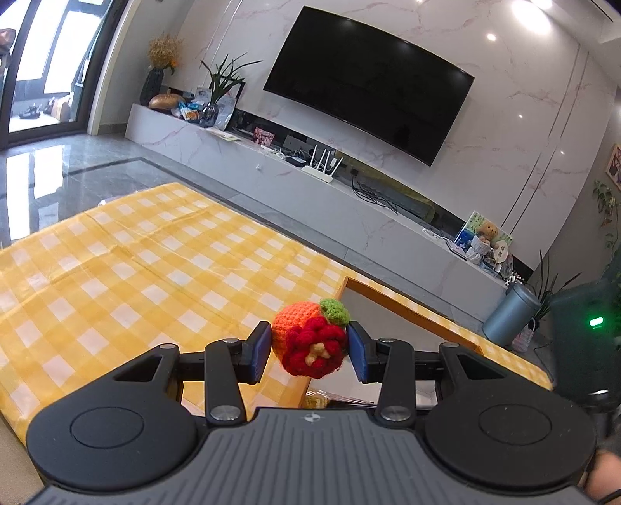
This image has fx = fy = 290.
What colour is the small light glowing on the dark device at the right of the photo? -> The small light is green.
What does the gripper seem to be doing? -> Holding or moving a small knitted item
Is the yellow checked tablecloth located at (136, 272) set back farther from the camera than the wall TV located at (369, 81)? -> No.
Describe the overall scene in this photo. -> A gripper holds a small knitted item over a table with a checked cloth, next to an open compartment or drawer. Behind it is a living room with a big TV on a marble-look wall and a long low unit holding plants, a router and assorted items.
Out of the marble TV bench located at (310, 186) and the spot at (295, 322), which is closer in? -> The spot at (295, 322).
Estimate the distance from the camera to the grey bin located at (512, 318). -> 1.51 m.
